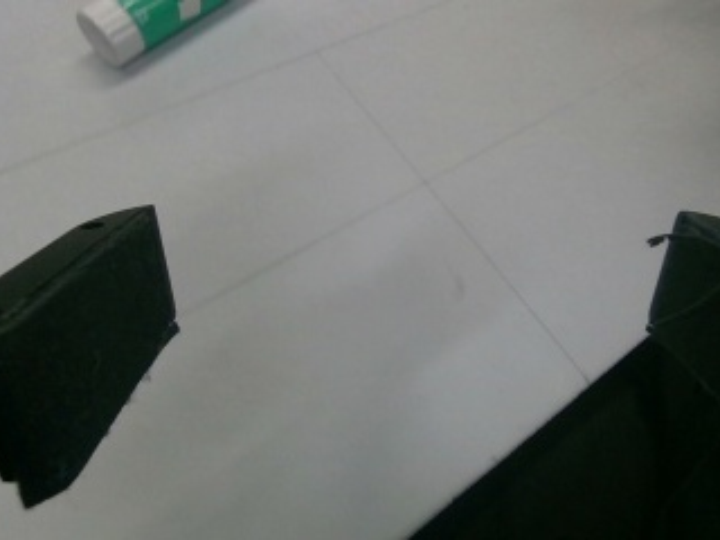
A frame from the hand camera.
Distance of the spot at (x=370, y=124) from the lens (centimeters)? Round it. 23 cm.
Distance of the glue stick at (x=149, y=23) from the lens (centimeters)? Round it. 22 cm.
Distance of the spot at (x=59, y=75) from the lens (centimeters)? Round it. 23 cm.
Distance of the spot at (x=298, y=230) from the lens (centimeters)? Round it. 20 cm.
